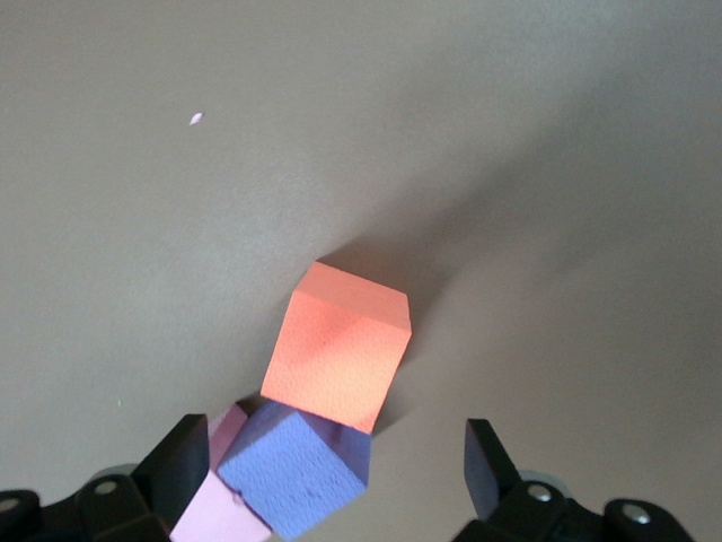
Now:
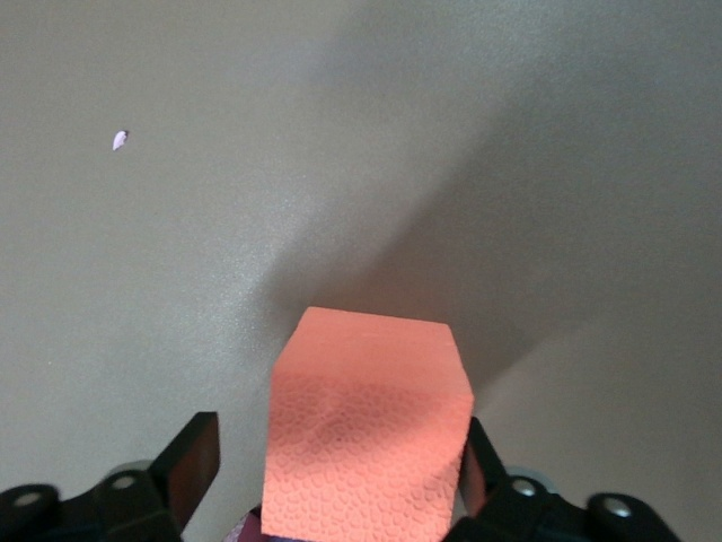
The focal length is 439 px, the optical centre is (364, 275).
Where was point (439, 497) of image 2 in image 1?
[377, 390]
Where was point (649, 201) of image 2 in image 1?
[553, 230]
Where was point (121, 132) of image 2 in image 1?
[198, 114]
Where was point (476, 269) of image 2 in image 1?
[430, 255]
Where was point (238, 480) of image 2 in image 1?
[232, 380]
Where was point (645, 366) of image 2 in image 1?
[533, 343]
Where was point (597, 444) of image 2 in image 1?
[492, 393]
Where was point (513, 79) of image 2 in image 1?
[478, 131]
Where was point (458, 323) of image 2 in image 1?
[413, 295]
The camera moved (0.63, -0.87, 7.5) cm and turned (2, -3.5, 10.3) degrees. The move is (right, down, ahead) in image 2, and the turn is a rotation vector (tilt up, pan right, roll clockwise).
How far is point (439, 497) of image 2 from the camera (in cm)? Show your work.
Match in image 1: (377, 390)
Lens distortion: small
Corrected for the turn = (377, 390) rotated by (-2, 3.5, -10.3) degrees = (426, 400)
Parallax in y = 400 - 497 = -97 px
Pixels from centre = 400 - 275 = 125 px
Depth = (focal length * move down - pixels from centre * move ahead) / parallax = (439 * (-0.87) - 125 * 7.5) / (-97) = (-381.93 - 937.5) / (-97) = -1319.43 / (-97) = 13.6 cm
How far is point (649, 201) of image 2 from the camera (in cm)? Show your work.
Match in image 1: (553, 230)
Lens distortion: small
Corrected for the turn = (553, 230) rotated by (-2, 3.5, -10.3) degrees = (575, 208)
Parallax in x = 575 - 649 = -74 px
Pixels from centre = 575 - 364 = 211 px
Depth = (focal length * move right - pixels from centre * move ahead) / parallax = (439 * 0.63 - 211 * 7.5) / (-74) = (276.57 - 1582.5) / (-74) = -1305.93 / (-74) = 17.6 cm
